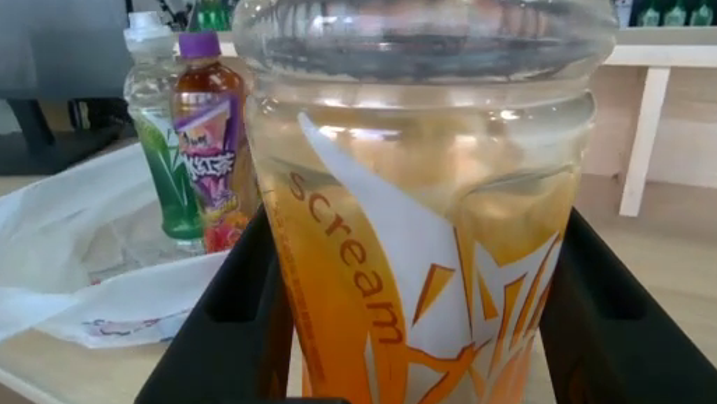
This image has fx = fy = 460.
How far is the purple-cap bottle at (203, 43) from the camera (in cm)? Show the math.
Physical span ≈ 2.8 cm
Endpoints: (179, 46), (218, 42)
Apparent span = √((218 - 179)² + (46 - 42)²) = 39 px
Distance = focal length · physical span / apparent span = 460 · 2.8 / 39 = 33.0 cm
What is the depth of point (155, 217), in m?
0.53
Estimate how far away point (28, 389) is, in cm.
33.2
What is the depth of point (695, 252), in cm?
42.1
